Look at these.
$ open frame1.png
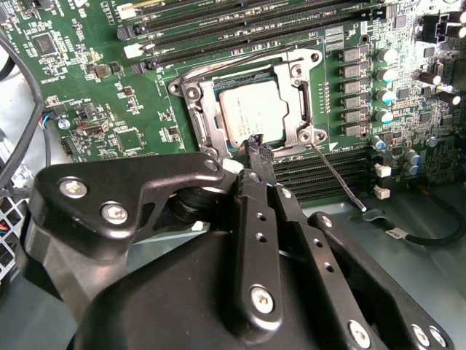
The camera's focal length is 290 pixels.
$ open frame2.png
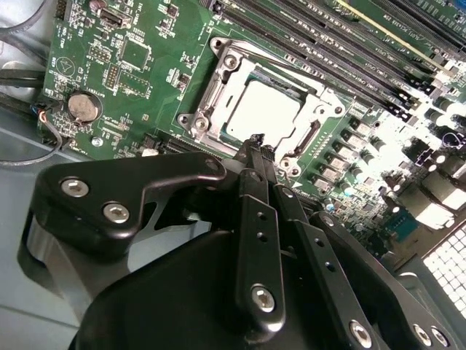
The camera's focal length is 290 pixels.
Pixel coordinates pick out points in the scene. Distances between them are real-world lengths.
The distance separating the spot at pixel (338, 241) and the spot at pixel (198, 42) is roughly 14.6 cm.
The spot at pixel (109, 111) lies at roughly 20.5 cm from the camera.
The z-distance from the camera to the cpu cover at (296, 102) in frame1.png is 19.4 cm.
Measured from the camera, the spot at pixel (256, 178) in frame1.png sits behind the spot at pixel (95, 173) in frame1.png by 4.5 cm.
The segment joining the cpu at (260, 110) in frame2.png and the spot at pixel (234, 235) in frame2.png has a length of 12.7 cm.
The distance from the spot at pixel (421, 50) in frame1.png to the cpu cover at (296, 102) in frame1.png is 8.5 cm.
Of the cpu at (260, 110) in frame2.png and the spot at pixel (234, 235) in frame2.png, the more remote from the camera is the cpu at (260, 110) in frame2.png.
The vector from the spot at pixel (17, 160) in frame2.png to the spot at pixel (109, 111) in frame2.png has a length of 6.9 cm.
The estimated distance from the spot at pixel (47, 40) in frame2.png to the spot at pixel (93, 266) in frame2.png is 19.5 cm.
